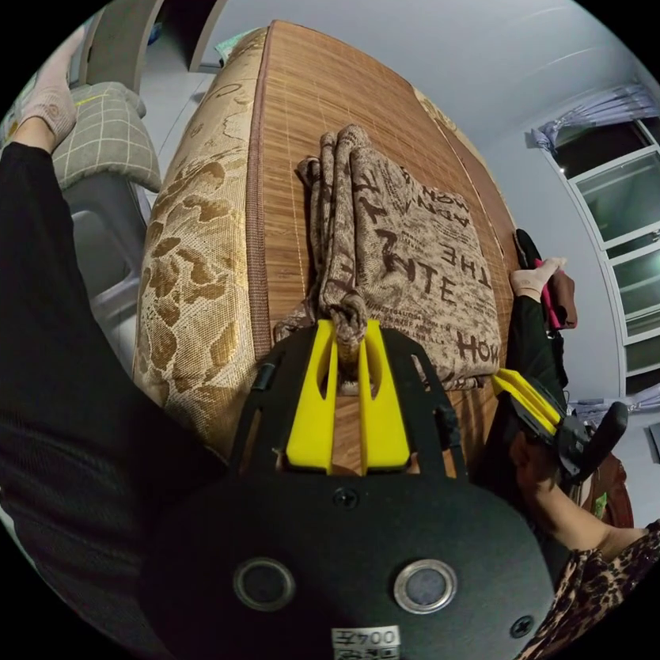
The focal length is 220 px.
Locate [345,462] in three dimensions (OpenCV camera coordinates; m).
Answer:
(0.015, 0.145, 0.219)

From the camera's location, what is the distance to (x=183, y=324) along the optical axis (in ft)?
0.62

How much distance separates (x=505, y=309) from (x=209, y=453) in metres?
0.87

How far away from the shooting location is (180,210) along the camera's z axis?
20.9 centimetres

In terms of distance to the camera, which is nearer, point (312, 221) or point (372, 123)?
point (312, 221)

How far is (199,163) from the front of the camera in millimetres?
218

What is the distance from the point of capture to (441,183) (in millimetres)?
558

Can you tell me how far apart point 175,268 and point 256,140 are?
0.710 ft

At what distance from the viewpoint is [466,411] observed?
366 millimetres

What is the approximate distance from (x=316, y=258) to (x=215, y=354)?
14.2cm

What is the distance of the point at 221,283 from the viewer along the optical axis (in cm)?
20.2

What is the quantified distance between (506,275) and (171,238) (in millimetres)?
1061

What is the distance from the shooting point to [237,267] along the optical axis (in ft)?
0.69

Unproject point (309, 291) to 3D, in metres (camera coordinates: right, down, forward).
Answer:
(-0.023, -0.041, 0.238)

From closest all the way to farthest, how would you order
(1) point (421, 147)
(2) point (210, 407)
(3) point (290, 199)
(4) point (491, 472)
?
(2) point (210, 407)
(3) point (290, 199)
(4) point (491, 472)
(1) point (421, 147)

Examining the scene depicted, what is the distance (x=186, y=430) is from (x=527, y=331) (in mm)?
893

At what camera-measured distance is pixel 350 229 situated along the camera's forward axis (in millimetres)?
207

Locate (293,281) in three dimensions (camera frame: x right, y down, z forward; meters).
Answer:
(-0.039, -0.052, 0.232)

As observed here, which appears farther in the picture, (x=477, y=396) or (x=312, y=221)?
(x=477, y=396)

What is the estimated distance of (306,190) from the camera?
0.876ft

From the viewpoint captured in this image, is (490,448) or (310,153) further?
(490,448)

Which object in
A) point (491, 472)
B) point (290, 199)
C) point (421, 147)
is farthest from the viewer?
point (421, 147)

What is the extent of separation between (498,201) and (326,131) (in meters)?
1.50
